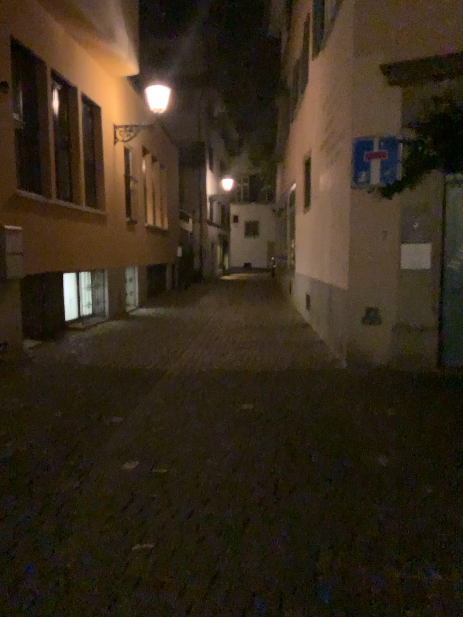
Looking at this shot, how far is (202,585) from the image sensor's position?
2.20 meters

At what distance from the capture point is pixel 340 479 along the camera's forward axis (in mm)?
3121

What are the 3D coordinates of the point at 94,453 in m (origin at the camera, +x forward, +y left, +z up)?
(3.57, 0.96, -1.07)

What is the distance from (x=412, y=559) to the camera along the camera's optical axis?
2.36 meters

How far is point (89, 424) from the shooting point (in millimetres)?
4125

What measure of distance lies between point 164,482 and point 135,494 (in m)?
0.21

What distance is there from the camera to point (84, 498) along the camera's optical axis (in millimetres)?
2945

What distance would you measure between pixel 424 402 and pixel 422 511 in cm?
182

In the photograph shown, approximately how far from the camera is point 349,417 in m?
4.17

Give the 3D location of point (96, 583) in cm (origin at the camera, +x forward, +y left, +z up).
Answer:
(222, 59, -124)

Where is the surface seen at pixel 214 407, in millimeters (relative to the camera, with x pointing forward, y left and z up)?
(4523, 142, -944)

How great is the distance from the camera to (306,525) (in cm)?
265

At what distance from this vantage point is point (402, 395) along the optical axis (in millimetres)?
4645

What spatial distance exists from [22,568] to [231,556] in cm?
96

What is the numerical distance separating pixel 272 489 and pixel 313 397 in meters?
1.77

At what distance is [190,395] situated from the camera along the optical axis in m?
4.90
